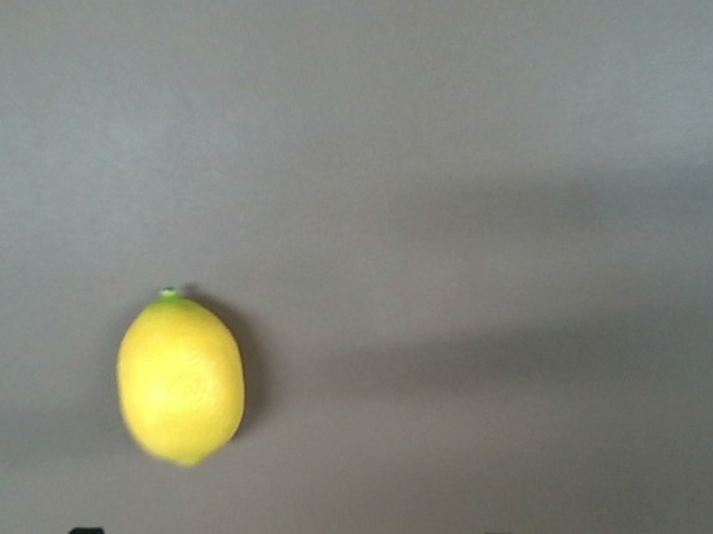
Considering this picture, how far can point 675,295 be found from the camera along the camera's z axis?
1.249ft

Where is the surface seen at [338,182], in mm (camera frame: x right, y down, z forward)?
(-11, -47, 370)

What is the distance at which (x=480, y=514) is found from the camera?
398 mm

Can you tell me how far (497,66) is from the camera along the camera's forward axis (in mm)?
363

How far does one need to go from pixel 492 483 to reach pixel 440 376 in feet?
0.259

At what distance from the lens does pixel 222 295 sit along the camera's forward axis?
1.226 ft

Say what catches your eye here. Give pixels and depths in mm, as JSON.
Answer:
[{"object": "lemon", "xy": [181, 379], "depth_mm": 309}]

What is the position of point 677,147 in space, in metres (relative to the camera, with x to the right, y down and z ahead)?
(0.179, -0.066, 0.370)

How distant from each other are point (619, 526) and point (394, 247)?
23.3 cm

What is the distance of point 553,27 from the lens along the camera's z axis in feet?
1.184

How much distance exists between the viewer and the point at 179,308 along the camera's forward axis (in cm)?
33.1

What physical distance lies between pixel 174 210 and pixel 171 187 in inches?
0.52

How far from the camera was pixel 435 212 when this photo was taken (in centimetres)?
37.2

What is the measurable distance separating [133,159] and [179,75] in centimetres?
5.4

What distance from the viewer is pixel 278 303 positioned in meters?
0.377
